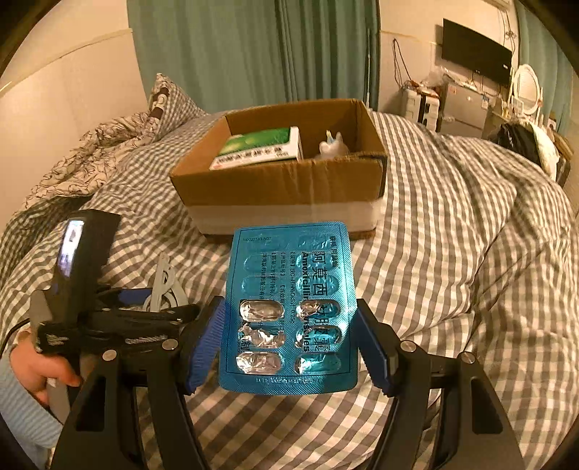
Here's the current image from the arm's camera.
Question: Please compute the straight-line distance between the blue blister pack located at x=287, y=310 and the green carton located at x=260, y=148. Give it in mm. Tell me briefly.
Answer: 165 mm

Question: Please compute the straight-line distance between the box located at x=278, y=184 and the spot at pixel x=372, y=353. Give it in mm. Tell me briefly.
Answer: 154 mm

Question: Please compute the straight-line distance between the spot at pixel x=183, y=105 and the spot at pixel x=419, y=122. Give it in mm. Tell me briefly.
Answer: 1574 mm

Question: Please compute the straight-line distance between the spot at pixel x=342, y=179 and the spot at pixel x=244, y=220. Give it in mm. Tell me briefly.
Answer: 111 mm

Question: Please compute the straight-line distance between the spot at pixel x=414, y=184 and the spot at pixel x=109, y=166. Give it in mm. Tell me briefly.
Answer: 698 mm

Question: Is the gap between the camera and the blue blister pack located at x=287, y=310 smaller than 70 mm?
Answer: No

